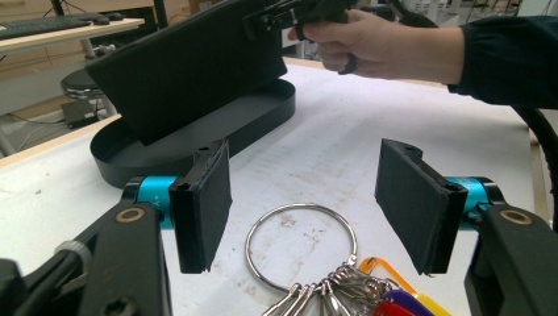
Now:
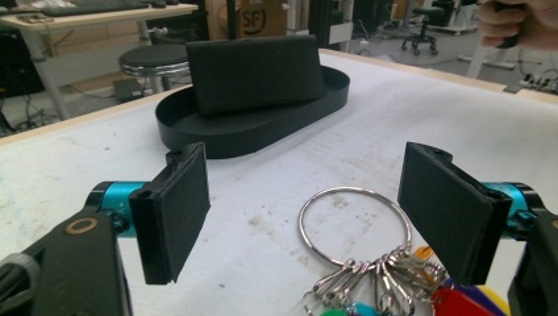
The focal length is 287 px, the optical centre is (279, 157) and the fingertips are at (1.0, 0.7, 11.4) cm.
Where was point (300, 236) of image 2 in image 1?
[247, 264]
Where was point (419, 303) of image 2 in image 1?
out of view
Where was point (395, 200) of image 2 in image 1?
[342, 211]
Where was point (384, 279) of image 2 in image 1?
[331, 300]
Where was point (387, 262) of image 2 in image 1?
[333, 281]
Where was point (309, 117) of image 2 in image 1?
[257, 132]
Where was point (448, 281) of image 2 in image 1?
[388, 294]
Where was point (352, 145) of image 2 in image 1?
[299, 157]
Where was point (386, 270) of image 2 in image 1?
[331, 290]
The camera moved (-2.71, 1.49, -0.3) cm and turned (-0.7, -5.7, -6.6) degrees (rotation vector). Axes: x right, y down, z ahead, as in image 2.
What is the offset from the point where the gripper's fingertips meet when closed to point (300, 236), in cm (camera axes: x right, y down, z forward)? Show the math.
In image 1: (247, 264)
Lens distortion: small
Without the rotation = (247, 264) rotated by (0.7, 5.7, 6.6) degrees = (264, 256)
Parallax in x = 264 − 300 = -36 px
Pixels from centre = 264 − 279 = -15 px
Depth = (focal length × move right − pixels from centre × move ahead) / parallax = (287 × (-2.71) − (-15) × (-0.3)) / (-36) = (-777.77 − 4.5) / (-36) = -782.27 / (-36) = 21.7 cm
Right of the camera = (x − centre x) × depth / focal length = (300 − 279) × 21.7 / 287 = 1.6 cm
Down from the camera = (y − centre y) × depth / focal length = (236 − 157) × 21.7 / 287 = 6.0 cm
From the fingertips = (right, down, depth) − fingertips = (1.6, 6.0, 21.7) − (1.0, 0.7, 11.4) = (0.6, 5.3, 10.3) cm
Between the fingers? no
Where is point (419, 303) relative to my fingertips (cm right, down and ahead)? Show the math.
In image 1: out of view, so can't triangulate
Depth by eye ≈ 16.5 cm
Right of the camera = (x − centre x) × depth / focal length = (419 − 279) × 16.5 / 287 = 8.0 cm
Down from the camera = (y − centre y) × depth / focal length = (303 − 157) × 16.5 / 287 = 8.4 cm
From the fingertips = (right, down, depth) − fingertips = (8.0, 8.4, 16.5) − (1.0, 0.7, 11.4) = (7.0, 7.7, 5.1) cm
Between the fingers? no
